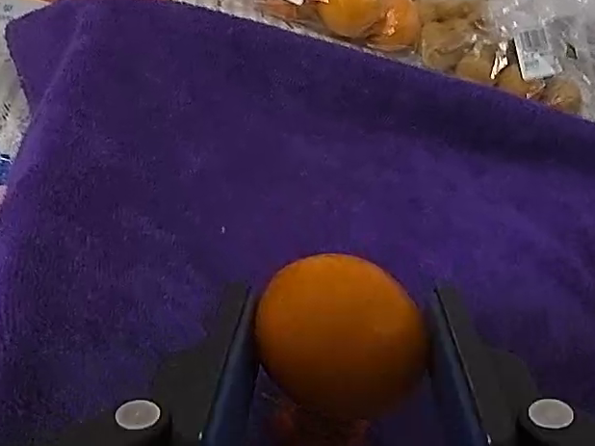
(1) Is the measured width of the orange at 338,332 below 0.01 m? Return a boolean.
Solution: false
(2) The orange at 338,332 is the goal; which way does the purple towel at 194,149 move relative to the camera: farther or closer?
Solution: closer
(3) To put the orange at 338,332 where the purple towel at 194,149 is, should it go right or left in the photo?
Solution: left
(4) As the frame is displayed, does the orange at 338,332 sit down or up from the purple towel at 194,149?
Solution: down
